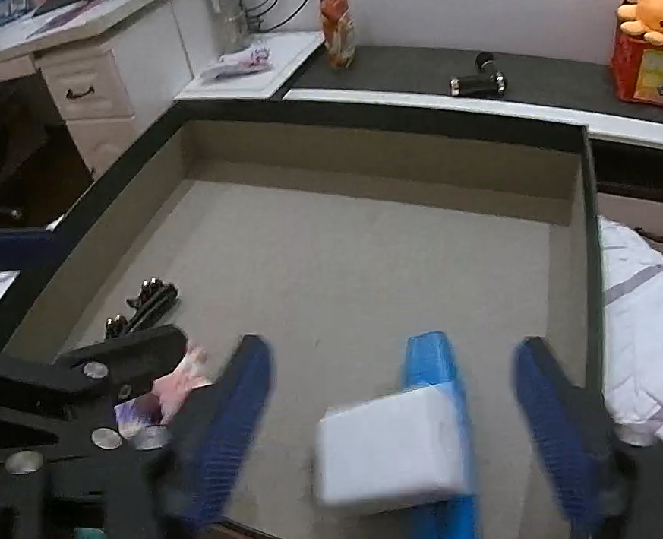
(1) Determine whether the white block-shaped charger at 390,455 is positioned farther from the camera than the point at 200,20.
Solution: no
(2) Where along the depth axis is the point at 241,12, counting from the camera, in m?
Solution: I'd say 1.187 m.
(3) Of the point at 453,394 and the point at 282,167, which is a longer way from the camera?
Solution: The more distant is the point at 282,167.
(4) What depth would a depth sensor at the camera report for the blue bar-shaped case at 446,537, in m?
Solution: It's roughly 0.144 m from the lens.
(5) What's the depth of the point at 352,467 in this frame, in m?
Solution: Somewhere near 0.160 m.
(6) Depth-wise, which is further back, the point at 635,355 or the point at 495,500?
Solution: My answer is the point at 635,355.
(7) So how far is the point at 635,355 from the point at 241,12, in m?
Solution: Straight line: 1.330 m.
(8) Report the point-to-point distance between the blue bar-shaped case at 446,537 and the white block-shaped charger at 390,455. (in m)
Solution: Around 0.037 m, point to point.
